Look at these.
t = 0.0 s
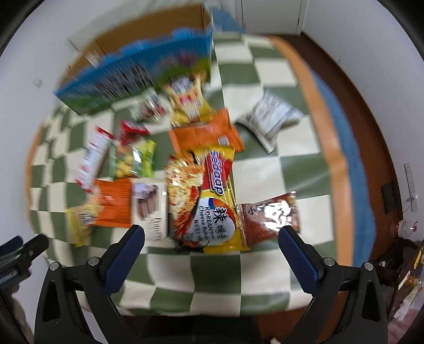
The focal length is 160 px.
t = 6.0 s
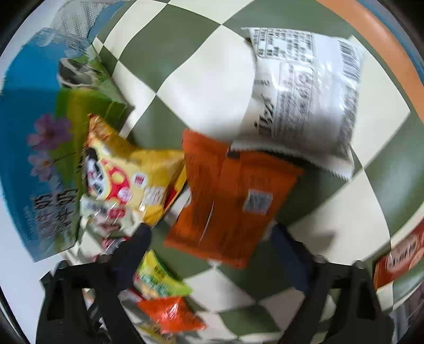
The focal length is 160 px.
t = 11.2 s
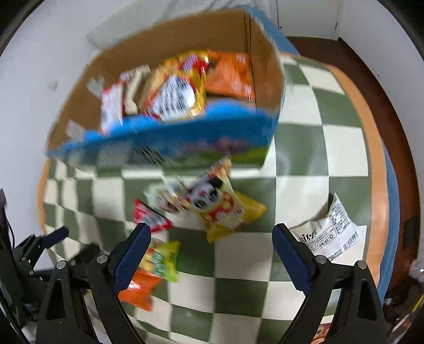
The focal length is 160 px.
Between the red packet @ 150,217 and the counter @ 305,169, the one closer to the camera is the counter.
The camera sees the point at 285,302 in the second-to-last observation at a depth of 11.3 centimeters.
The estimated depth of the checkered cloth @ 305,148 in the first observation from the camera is 26.0 centimeters.
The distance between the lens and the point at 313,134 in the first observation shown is 26.3 centimeters.
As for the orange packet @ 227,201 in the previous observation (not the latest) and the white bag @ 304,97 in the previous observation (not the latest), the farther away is the orange packet.
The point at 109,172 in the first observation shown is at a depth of 29.9 centimeters.
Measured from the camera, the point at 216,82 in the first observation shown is 30.7 centimeters away.
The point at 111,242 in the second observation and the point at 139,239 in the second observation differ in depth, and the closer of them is the point at 139,239 in the second observation.
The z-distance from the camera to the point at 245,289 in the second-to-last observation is 12.1 centimeters.
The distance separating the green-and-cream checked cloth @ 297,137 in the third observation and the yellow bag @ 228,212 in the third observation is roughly 13.3 centimeters.
